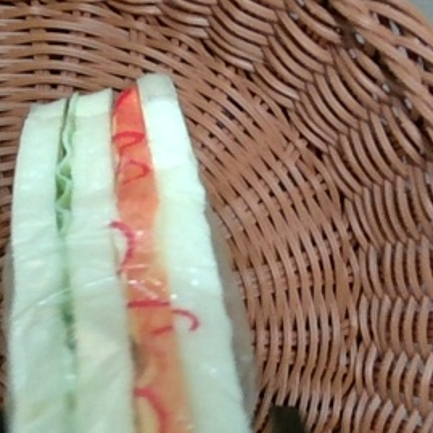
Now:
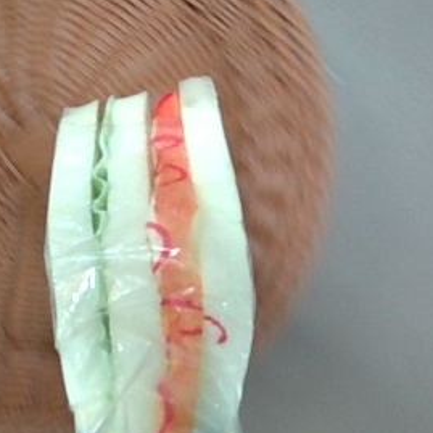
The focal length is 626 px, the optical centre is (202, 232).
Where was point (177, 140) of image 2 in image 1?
moved
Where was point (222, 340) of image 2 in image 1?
moved
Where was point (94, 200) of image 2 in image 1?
moved
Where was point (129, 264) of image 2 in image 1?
moved
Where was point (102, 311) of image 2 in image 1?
moved
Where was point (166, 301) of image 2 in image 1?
moved
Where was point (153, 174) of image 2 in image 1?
moved
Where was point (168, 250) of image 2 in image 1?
moved
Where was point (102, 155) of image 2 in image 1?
moved
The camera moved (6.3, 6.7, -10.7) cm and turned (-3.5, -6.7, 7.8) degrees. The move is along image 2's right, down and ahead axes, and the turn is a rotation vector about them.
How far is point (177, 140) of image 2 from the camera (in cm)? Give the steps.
In image 1: it moved, so can't triangulate
Depth ~ 16.8 cm
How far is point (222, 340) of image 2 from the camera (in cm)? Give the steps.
In image 1: it moved, so can't triangulate
Depth ~ 14.0 cm
